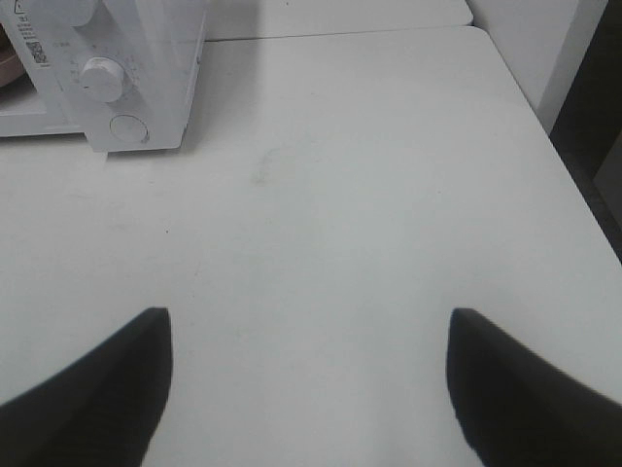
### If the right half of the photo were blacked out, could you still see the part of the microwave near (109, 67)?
yes

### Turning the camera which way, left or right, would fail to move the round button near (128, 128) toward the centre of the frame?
right

